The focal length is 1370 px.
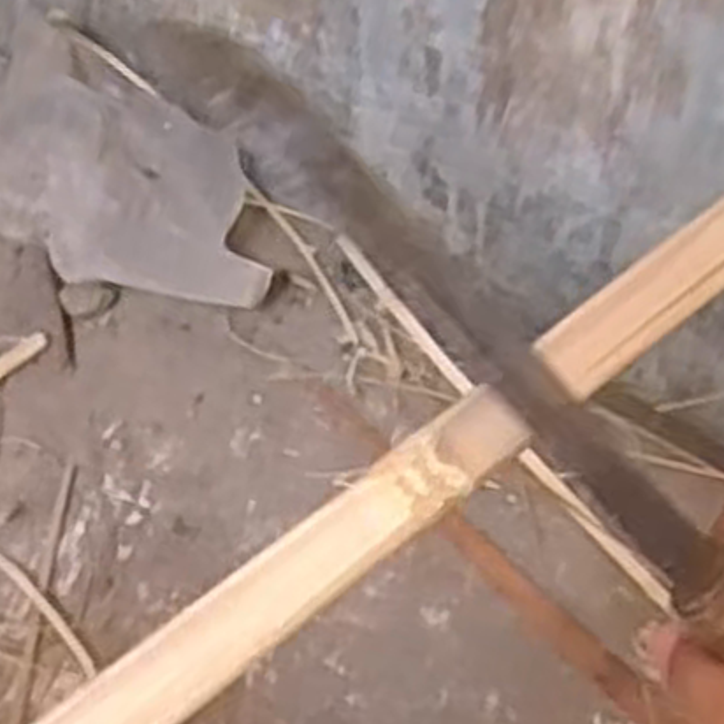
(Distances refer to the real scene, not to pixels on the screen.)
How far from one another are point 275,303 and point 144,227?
0.113 m

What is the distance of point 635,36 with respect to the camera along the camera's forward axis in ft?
2.543

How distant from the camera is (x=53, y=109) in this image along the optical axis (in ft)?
3.402

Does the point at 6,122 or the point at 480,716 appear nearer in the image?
the point at 480,716

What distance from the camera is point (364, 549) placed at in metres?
0.378

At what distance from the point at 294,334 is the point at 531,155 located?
0.237m

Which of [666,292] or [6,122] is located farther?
[6,122]

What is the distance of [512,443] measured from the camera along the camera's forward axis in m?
0.392

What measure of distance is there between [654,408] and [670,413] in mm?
12

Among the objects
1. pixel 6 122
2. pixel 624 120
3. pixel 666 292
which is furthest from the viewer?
pixel 6 122

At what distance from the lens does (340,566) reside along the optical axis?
1.237 ft

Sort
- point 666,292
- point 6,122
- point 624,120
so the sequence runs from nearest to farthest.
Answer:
point 666,292 → point 624,120 → point 6,122

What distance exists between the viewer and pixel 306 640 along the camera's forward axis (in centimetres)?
86.7

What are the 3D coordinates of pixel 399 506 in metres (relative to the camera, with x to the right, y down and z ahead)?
(0.011, 0.041, 0.383)

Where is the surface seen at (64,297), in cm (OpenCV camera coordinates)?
(-22.0, -4.7, 102.2)

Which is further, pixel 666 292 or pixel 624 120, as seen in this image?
pixel 624 120

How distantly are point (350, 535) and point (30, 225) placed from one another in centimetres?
72.7

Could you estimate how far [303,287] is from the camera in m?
1.046

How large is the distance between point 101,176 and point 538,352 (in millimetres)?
667

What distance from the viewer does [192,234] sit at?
1013mm

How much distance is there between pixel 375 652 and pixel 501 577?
0.333 feet

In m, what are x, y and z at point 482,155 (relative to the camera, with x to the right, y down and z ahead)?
(0.080, -0.136, 0.916)

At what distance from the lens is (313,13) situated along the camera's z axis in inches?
36.44
